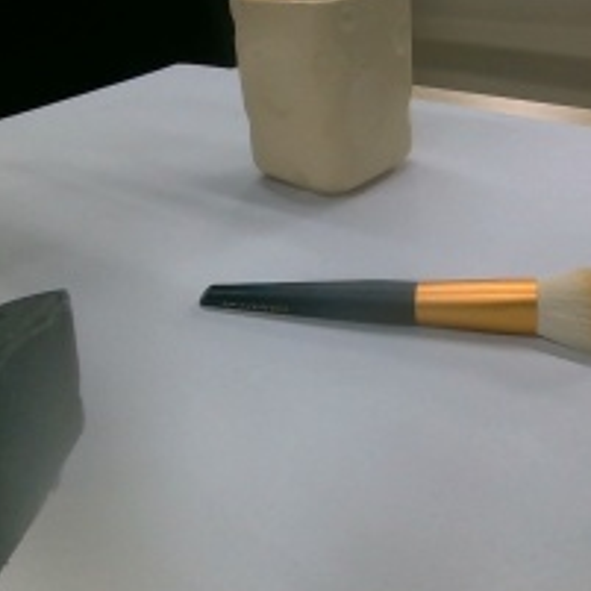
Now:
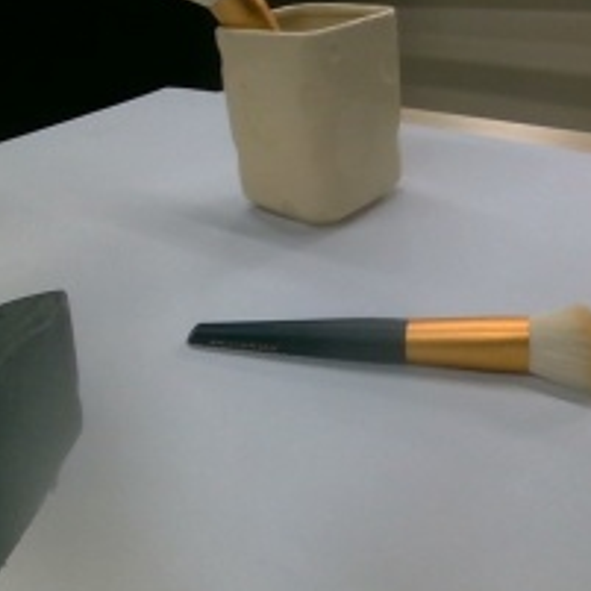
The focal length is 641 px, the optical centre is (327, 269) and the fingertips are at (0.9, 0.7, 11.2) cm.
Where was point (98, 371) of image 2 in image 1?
[109, 331]
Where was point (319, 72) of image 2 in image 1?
[331, 40]
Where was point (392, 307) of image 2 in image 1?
[402, 270]
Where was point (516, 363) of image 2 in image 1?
[523, 324]
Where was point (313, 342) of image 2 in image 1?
[324, 304]
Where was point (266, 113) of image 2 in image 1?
[278, 82]
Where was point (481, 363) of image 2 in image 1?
[489, 325]
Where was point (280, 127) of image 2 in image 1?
[293, 96]
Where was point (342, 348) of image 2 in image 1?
[353, 310]
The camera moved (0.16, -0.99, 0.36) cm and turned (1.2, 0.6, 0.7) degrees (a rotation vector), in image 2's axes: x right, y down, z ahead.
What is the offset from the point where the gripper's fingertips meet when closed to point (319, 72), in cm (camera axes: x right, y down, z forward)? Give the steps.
In image 1: (331, 40)
Lens distortion: small
With the camera's turn undone = (331, 40) rotated by (-1.2, -0.6, -0.7) degrees = (322, 55)
Parallax in y = 55 - 72 = -17 px
Pixels from centre = 55 - 269 = -214 px
Depth = (focal length * move down - pixels from centre * move ahead) / parallax = (641 * (-0.99) - (-214) * 0.36) / (-17) = (-634.59 - (-77.04)) / (-17) = -557.55 / (-17) = 32.8 cm
Right of the camera = (x - centre x) * depth / focal length = (319 - 327) * 32.8 / 641 = -0.4 cm
Down from the camera = (y - centre y) * depth / focal length = (72 - 269) * 32.8 / 641 = -10.1 cm
From the fingertips = (right, down, depth) - fingertips = (-0.4, -10.1, 32.8) - (0.9, 0.7, 11.2) = (-1.3, -10.8, 21.6) cm
Between the fingers? no
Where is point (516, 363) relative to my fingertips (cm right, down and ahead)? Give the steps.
In image 1: (523, 324)
Lens distortion: small
With the camera's turn undone = (523, 324) rotated by (-1.2, -0.6, -0.7) degrees = (517, 335)
Parallax in y = 335 - 363 = -28 px
Pixels from centre = 335 - 269 = 66 px
Depth = (focal length * move down - pixels from centre * move ahead) / parallax = (641 * (-0.99) - 66 * 0.36) / (-28) = (-634.59 - 23.76) / (-28) = -658.35 / (-28) = 23.5 cm
Right of the camera = (x - centre x) * depth / focal length = (516 - 327) * 23.5 / 641 = 6.9 cm
Down from the camera = (y - centre y) * depth / focal length = (363 - 269) * 23.5 / 641 = 3.4 cm
From the fingertips = (right, down, depth) - fingertips = (6.9, 3.4, 23.5) - (0.9, 0.7, 11.2) = (6.0, 2.7, 12.3) cm
Between the fingers? no
